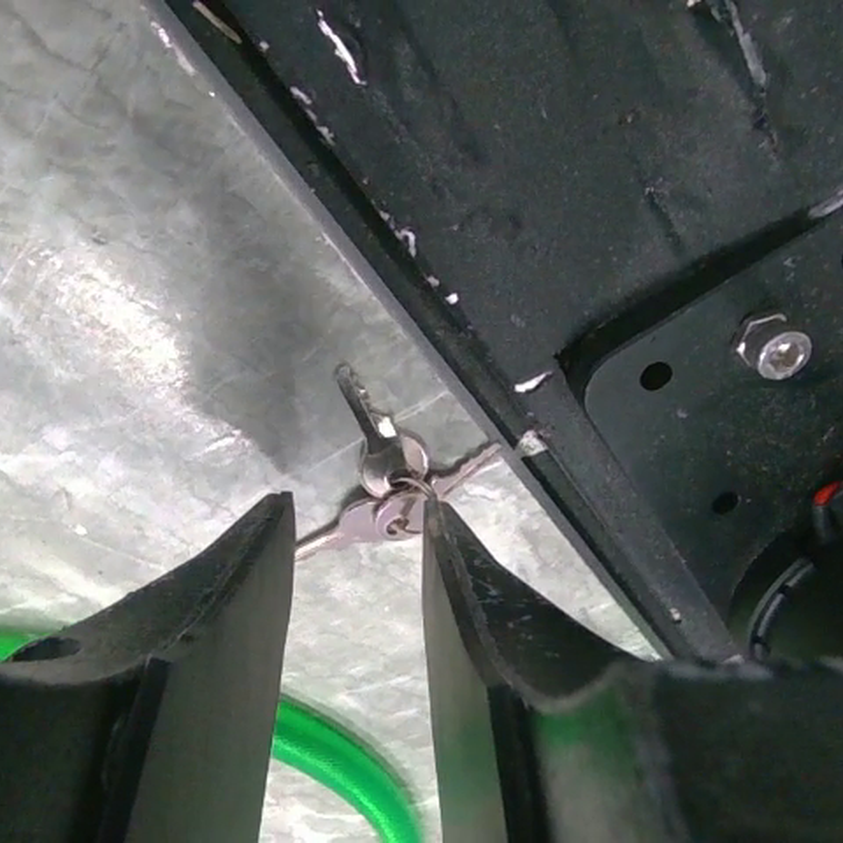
Query: What's the sideways correction so the jaws line up with the key located at (x=396, y=457)?
Result: right: 0.7 centimeters
Query: Along the approach direction, how far must the gripper still advance to reach the key located at (x=396, y=457)?
Result: 1.5 centimeters
